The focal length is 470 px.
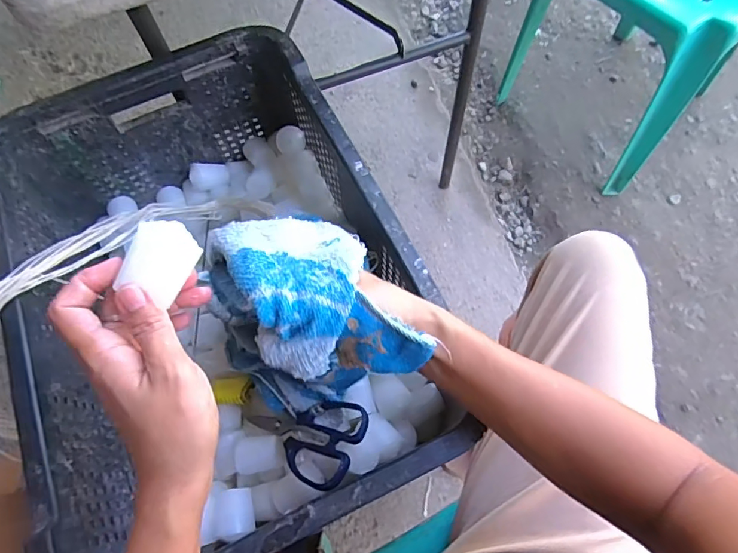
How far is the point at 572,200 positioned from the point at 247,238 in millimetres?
988

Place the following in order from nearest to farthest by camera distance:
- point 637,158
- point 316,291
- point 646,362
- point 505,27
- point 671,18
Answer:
point 316,291 < point 646,362 < point 671,18 < point 637,158 < point 505,27

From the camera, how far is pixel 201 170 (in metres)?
0.671

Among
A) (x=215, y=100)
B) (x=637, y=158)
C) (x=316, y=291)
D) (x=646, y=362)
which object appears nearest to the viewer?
(x=316, y=291)

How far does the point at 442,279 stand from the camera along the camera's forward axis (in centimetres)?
106.2

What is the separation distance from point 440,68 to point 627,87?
0.502m

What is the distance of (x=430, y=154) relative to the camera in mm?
1213

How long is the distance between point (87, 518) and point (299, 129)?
48.8 cm

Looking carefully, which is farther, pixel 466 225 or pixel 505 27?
pixel 505 27

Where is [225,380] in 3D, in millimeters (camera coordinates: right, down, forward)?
(-181, 131, 597)

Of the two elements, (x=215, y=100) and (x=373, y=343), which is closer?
(x=373, y=343)

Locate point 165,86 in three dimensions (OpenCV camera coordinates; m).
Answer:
(-0.243, -0.227, 0.568)

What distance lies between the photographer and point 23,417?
0.403m

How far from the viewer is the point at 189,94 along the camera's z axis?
1.943ft

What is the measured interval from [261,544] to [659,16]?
968 millimetres

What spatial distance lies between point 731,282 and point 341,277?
1.085 meters

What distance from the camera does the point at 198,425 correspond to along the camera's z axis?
10.10 inches

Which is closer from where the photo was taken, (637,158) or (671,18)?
(671,18)

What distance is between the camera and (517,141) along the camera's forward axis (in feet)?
4.009

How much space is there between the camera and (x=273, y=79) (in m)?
0.614

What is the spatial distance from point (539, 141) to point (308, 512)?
43.69 inches

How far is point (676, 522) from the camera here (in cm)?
28.4

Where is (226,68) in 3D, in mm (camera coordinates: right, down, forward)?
(-175, -255, 582)
